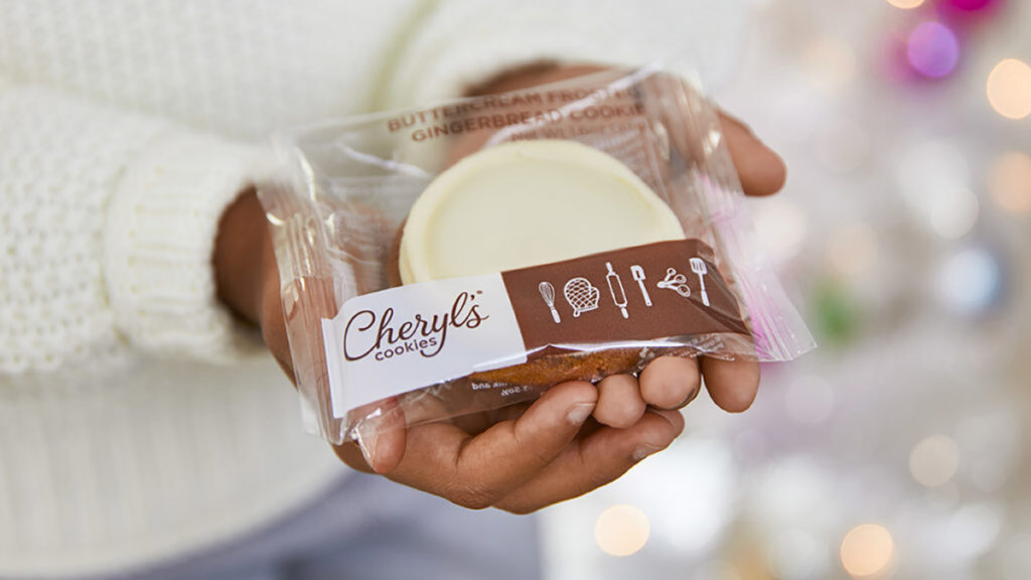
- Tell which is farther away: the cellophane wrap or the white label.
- The cellophane wrap is further.
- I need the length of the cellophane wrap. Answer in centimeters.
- close to 12.9 centimeters
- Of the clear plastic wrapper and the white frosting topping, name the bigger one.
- Going with the clear plastic wrapper.
